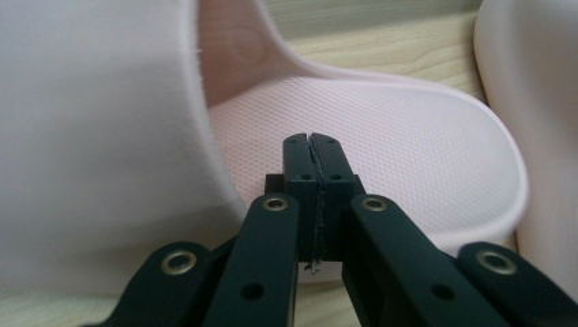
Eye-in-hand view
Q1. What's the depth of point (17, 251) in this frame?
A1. I'd say 9.1 cm.

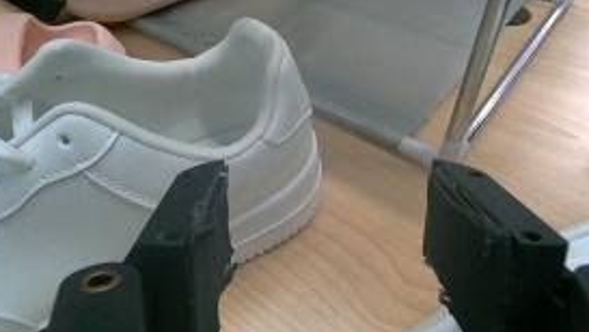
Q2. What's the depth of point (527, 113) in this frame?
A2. I'd say 32.1 cm.

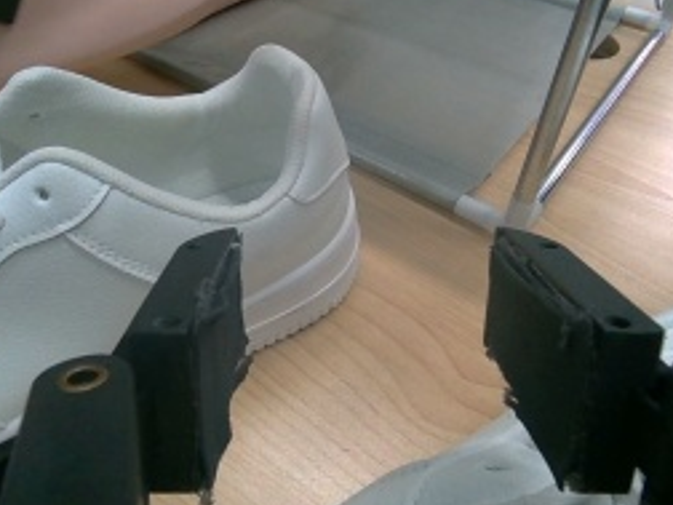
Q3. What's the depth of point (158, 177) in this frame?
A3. I'd say 23.9 cm.

